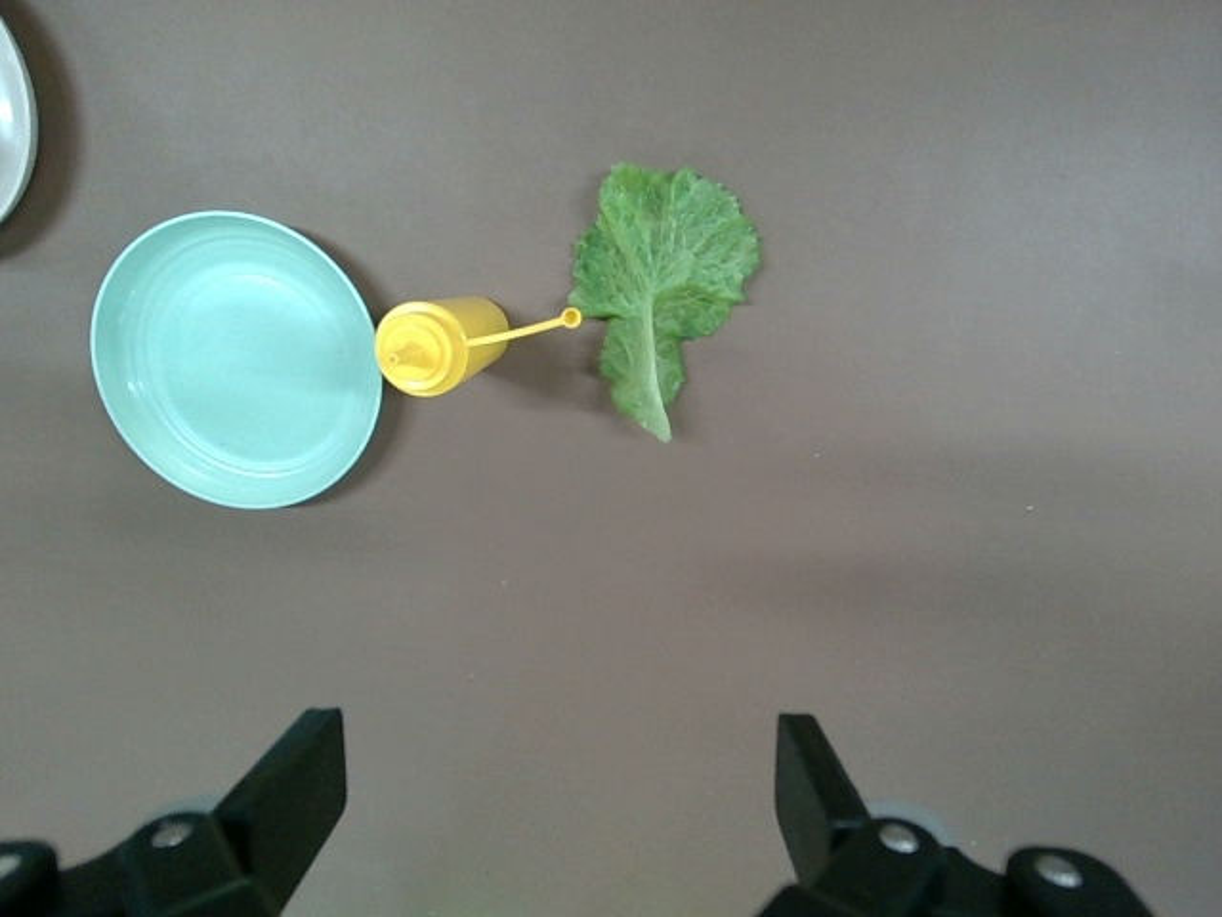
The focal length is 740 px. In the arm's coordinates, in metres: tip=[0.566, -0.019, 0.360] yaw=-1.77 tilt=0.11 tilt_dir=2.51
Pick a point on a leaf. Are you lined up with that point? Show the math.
Leaf: at (669, 253)
Spot straight below the gripper: (618, 435)
Gap right in the image: about 0.034 m
Gap up in the image: about 0.122 m
Image right, in the arm's axes = (cos(yaw), sin(yaw)) = (cos(-1.77), sin(-1.77)) = (-0.198, -0.980)
Image up, in the arm's axes = (-sin(yaw), cos(yaw)) = (0.980, -0.198)
Move = gap right * image right + gap up * image up = 0.034 * (-0.198, -0.980) + 0.122 * (0.980, -0.198) = (0.113, -0.057) m
New position = tip + move = (0.566, -0.019) + (0.113, -0.057) = (0.679, -0.076) m
Length of the move = sqrt(0.113^2 + (-0.057)^2) = 0.127 m
Lined up (within 0.02 m)? 0.127 >= 0.02, so no
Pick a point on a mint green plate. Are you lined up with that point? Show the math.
Mint green plate: at (235, 367)
Spot straight below the gripper: (618, 435)
Gap right in the image: about -0.265 m
Gap up in the image: about 0.053 m
Image right, in the arm's axes = (cos(yaw), sin(yaw)) = (cos(-1.77), sin(-1.77)) = (-0.198, -0.980)
Image up, in the arm's axes = (-sin(yaw), cos(yaw)) = (0.980, -0.198)
Move = gap right * image right + gap up * image up = -0.265 * (-0.198, -0.980) + 0.053 * (0.980, -0.198) = (0.104, 0.249) m
New position = tip + move = (0.566, -0.019) + (0.104, 0.249) = (0.670, 0.230) m
Length of the move = sqrt(0.104^2 + 0.249^2) = 0.270 m
Lined up (within 0.02 m)? 0.270 >= 0.02, so no
